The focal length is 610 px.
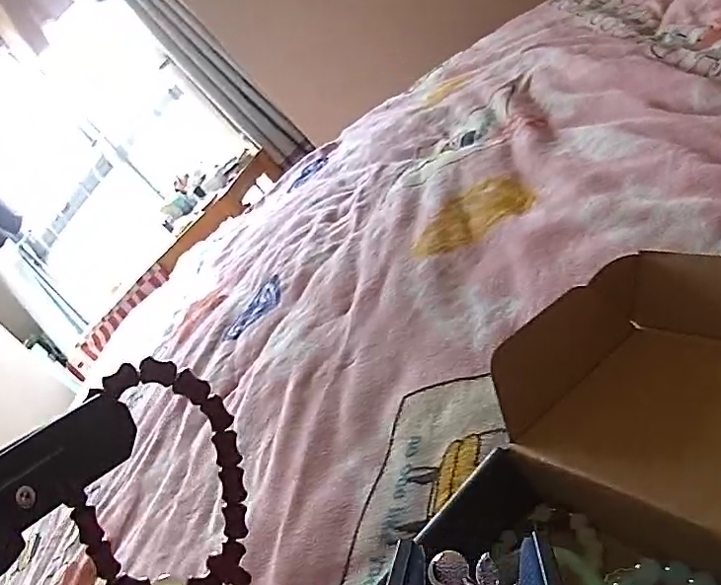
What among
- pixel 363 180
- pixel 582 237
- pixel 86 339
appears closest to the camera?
pixel 582 237

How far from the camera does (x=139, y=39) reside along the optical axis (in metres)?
2.505

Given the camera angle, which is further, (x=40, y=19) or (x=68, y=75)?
(x=68, y=75)

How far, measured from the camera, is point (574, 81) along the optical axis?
644 millimetres

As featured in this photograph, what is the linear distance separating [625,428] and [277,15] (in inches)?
74.04

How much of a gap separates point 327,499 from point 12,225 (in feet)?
9.315

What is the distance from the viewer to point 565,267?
0.376m

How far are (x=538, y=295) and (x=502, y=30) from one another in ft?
3.124

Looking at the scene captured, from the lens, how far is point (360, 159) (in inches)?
42.13

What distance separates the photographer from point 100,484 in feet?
2.479

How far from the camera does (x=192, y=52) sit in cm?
233.4

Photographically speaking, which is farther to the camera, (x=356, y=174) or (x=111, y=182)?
(x=111, y=182)

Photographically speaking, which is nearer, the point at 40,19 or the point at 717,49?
the point at 717,49

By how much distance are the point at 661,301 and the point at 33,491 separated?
0.274m

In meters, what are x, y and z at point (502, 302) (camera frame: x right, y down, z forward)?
(0.095, 0.006, 0.402)

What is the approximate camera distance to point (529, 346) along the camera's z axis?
0.269 meters

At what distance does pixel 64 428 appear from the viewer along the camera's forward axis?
0.138m

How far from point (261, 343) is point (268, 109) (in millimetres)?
1972

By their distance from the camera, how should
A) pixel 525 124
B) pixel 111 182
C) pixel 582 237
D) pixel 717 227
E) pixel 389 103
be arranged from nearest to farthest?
pixel 717 227
pixel 582 237
pixel 525 124
pixel 389 103
pixel 111 182

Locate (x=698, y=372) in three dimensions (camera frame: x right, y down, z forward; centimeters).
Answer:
(14.7, 3.1, 23.5)

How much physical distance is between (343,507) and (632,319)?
0.657ft

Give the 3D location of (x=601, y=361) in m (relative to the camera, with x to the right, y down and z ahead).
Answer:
(0.116, 0.032, 0.276)

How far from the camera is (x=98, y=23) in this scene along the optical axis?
247.2 cm
